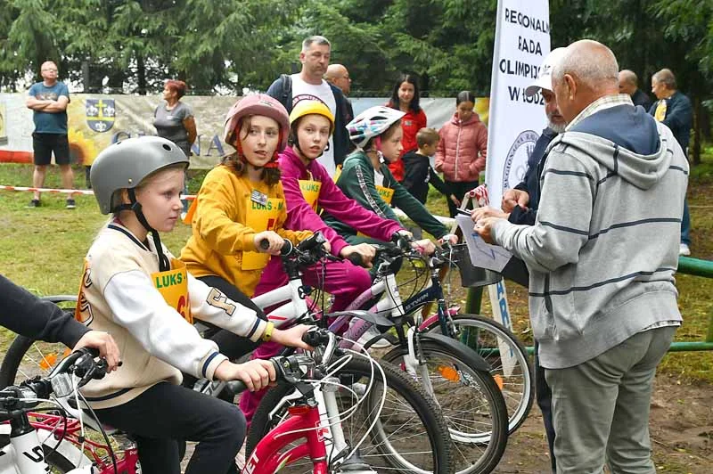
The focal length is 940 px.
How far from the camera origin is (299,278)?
426 centimetres

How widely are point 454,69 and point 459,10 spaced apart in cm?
352

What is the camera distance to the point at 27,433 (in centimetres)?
256

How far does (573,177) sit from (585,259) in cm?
30

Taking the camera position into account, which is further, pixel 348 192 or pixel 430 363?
pixel 348 192

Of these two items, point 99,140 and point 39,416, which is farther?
point 99,140

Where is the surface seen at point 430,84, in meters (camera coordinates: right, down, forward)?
(1.61, -3.31, 20.33)

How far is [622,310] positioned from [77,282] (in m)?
6.65

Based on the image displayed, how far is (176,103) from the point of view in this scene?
1278cm

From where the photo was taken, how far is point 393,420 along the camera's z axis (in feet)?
14.1

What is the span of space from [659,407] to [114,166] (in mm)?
3966

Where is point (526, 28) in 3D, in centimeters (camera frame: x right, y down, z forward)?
(100, -123, 554)

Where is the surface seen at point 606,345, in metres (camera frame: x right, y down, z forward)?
(0.87, 0.38, 3.27)

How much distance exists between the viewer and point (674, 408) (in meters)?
5.79

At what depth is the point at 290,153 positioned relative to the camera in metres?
5.11

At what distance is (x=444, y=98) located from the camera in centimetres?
1750

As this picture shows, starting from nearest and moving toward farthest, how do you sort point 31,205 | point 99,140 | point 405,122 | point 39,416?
point 39,416 → point 405,122 → point 31,205 → point 99,140

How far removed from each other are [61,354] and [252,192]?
144 cm

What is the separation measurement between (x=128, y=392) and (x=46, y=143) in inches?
450

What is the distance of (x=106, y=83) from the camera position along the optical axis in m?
22.5

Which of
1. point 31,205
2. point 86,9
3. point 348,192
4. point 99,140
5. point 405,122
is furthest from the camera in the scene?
point 86,9

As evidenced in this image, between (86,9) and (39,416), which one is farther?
(86,9)

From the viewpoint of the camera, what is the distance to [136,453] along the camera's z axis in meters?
3.36
